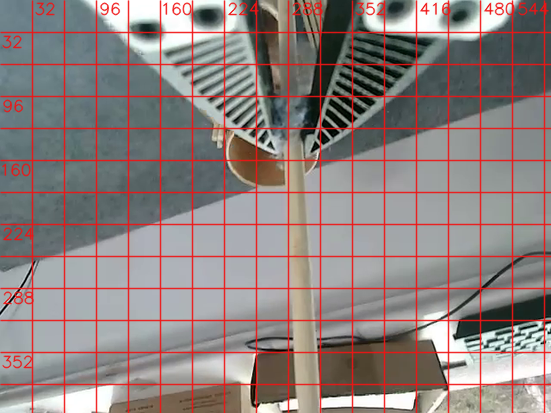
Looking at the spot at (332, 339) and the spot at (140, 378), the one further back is the spot at (140, 378).
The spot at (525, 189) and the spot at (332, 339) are 27.6 cm apart.
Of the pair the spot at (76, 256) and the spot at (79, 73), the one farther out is the spot at (76, 256).
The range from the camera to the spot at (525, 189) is 44.0 cm.
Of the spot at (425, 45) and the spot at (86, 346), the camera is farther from the spot at (86, 346).
